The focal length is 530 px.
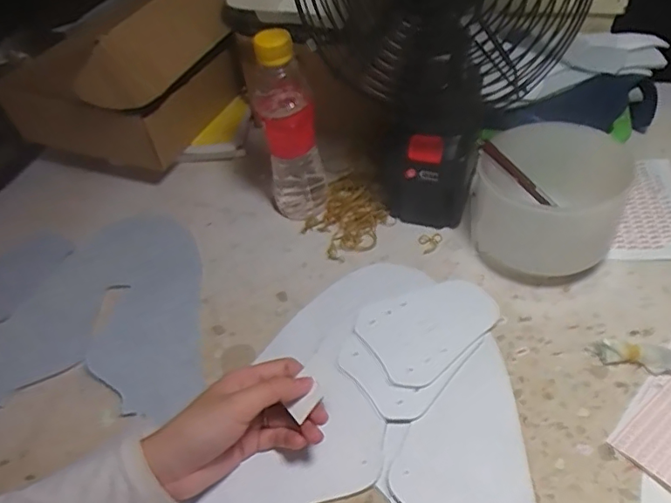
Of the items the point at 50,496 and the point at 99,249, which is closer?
the point at 50,496

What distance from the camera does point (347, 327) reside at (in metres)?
0.454

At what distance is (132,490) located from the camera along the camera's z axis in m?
0.328

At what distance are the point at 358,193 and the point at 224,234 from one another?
0.150 meters

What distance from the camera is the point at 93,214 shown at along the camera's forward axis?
619 millimetres

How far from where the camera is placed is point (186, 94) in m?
0.690

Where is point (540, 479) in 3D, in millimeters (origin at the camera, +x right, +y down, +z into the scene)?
(141, 157, 360)

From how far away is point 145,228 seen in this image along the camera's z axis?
1.937ft

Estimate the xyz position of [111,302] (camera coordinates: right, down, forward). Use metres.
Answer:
(-0.218, 0.049, 0.525)

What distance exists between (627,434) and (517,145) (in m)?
0.263

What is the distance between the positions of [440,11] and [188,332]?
1.114ft

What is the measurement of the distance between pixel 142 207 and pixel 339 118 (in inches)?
9.95

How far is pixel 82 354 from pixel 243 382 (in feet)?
0.647

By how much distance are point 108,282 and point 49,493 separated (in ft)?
0.811

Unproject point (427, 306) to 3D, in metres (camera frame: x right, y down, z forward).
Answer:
(0.081, 0.048, 0.462)

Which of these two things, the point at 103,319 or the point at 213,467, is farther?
the point at 103,319

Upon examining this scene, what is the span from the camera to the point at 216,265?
54.0 centimetres

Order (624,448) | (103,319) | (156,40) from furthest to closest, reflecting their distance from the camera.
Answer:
(156,40), (103,319), (624,448)

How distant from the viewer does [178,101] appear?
0.701m

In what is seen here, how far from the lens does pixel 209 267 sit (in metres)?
0.539

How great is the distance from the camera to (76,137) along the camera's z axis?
619mm

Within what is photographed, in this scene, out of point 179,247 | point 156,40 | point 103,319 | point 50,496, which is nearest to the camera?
point 50,496

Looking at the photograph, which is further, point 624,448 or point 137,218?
point 137,218
